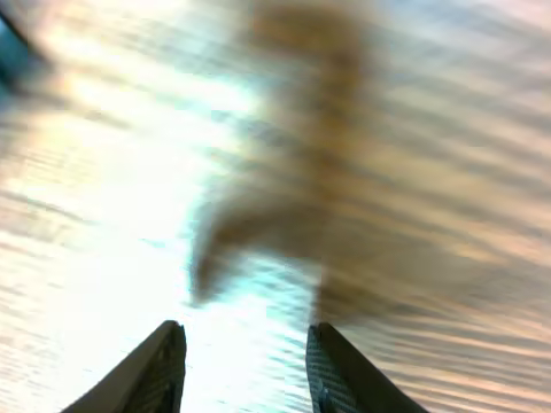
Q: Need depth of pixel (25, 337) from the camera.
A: approximately 11 centimeters
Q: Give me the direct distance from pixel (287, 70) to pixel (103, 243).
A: approximately 7 centimeters
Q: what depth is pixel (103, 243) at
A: approximately 10 centimeters
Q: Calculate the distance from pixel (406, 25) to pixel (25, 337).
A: approximately 14 centimeters
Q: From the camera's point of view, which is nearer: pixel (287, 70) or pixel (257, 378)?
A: pixel (287, 70)
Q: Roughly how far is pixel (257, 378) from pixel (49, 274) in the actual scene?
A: approximately 7 centimeters
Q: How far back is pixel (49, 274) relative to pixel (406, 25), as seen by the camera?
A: approximately 3 centimeters
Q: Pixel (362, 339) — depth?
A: approximately 11 centimeters
